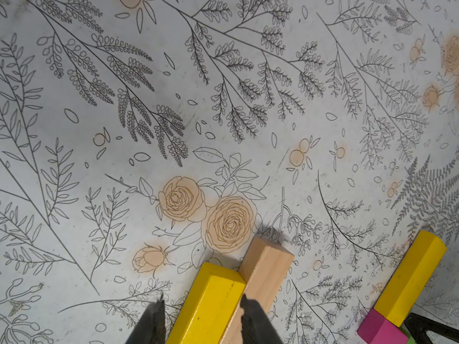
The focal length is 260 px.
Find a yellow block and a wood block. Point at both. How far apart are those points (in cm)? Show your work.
Yellow block: pixel (213, 295), depth ≈ 16.6 cm
Wood block: pixel (267, 261), depth ≈ 17.6 cm
Difference in the image plane ≈ 4.1 cm
Depth difference = 17.6 - 16.6 = 1.0 cm
Straight-line distance = sqrt(difference in the image plane^2 + depth difference^2) = sqrt(4.1^2 + 1.0^2) = 4.2 cm
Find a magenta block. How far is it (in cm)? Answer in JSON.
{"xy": [379, 332], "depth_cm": 25.0}
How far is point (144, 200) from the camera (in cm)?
14.9
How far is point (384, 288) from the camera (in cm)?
26.3
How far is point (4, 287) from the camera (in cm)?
13.2
